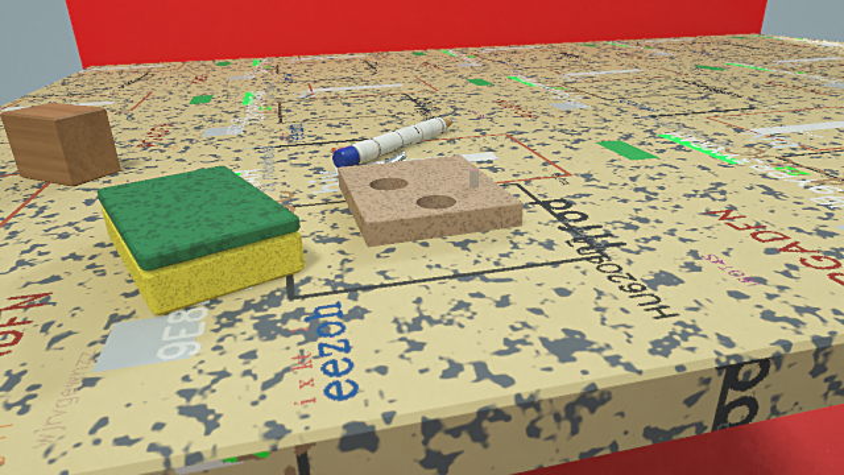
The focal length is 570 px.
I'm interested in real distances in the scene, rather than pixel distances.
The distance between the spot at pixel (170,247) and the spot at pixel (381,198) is 103mm.
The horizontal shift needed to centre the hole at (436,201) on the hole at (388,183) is 36mm.
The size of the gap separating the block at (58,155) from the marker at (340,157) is 134mm.
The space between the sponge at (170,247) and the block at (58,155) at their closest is 94mm.
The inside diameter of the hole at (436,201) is 19mm.
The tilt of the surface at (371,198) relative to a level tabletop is 0°.
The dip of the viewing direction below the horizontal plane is 24°.
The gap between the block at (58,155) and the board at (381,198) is 148mm.
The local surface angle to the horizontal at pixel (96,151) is 90°.
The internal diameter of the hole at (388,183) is 20mm.
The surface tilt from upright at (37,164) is 0°.
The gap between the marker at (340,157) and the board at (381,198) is 27mm.
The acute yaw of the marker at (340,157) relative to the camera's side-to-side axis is 53°.
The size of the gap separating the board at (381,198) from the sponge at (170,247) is 31mm.
